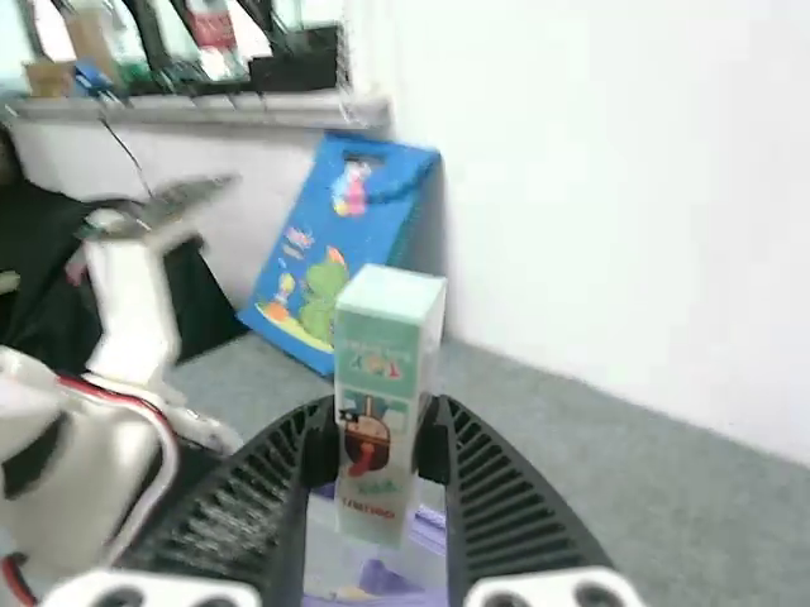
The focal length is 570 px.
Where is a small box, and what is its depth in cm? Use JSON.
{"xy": [389, 312], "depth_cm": 10.6}
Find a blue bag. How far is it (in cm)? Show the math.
Location: (352, 214)
Opposite edges: (288, 352), (388, 142)
Apparent size = √((388 − 288)² + (352 − 142)²) = 233 px
Physical size ≈ 26.1 cm
Distance from the camera = focal length × physical size ÷ apparent size = 570 × 26.1 ÷ 233 = 63.8 cm
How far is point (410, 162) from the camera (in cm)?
60.6
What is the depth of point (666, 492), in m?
0.430
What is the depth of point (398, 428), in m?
0.118
